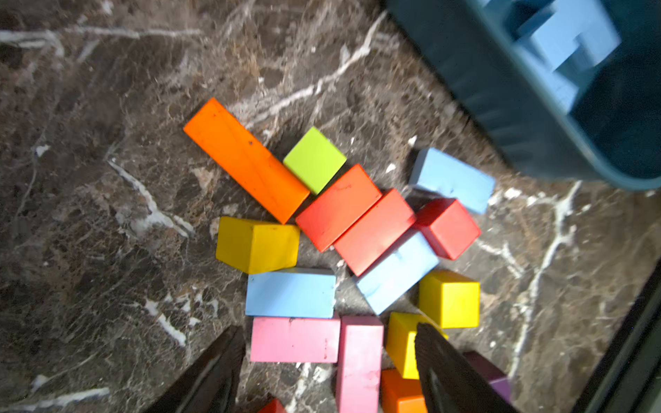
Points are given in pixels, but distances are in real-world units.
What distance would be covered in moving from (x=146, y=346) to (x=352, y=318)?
14.4cm

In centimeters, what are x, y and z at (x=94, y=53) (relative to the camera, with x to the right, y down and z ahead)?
(-16.0, -9.7, 15.3)

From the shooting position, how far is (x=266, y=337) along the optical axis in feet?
0.519

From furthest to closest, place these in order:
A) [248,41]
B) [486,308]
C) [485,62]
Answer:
1. [486,308]
2. [248,41]
3. [485,62]

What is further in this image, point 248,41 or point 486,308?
point 486,308

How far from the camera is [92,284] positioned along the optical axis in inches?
6.07

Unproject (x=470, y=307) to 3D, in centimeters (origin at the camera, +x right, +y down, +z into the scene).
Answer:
(9.7, 6.5, 16.6)

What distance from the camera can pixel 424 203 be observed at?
0.192 m

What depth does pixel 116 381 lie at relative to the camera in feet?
0.516

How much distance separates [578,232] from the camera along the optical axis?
0.711ft

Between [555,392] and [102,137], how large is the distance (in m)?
0.407

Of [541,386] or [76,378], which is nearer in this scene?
[76,378]

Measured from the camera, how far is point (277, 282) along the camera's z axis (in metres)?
0.159

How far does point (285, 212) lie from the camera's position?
0.526 feet

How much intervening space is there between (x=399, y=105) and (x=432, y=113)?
29mm

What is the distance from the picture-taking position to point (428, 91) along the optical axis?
0.631ft

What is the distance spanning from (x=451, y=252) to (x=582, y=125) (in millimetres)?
176
